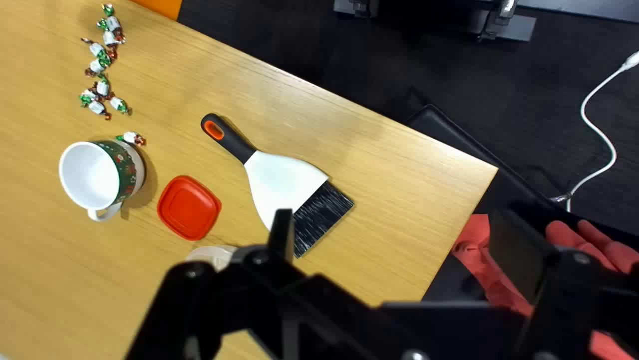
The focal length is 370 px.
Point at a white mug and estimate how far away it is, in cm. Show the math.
Pixel: (92, 175)
Edge pixels: (72, 200), (128, 143)
Span in the image = sqrt((128 - 72)^2 + (200 - 143)^2) = 80 px
True span: about 13.8 cm
Depth = focal length * true span / span in the image = 370 * 13.8 / 80 = 63.8 cm
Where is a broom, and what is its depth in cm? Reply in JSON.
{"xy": [277, 180], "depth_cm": 64.9}
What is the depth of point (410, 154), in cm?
59.6
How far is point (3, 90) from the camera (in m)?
0.731
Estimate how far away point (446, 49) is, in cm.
129.6
